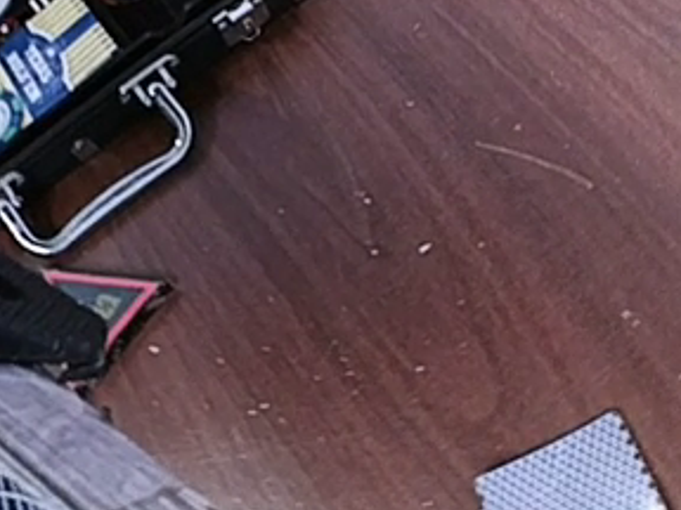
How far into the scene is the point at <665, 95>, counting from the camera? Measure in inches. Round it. 13
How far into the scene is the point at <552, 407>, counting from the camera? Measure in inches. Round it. 12
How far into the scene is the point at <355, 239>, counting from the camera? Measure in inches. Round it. 14
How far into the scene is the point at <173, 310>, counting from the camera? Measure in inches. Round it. 14
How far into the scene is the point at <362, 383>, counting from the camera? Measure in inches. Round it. 13
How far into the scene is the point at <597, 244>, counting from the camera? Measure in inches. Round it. 13
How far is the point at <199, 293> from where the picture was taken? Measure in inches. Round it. 14
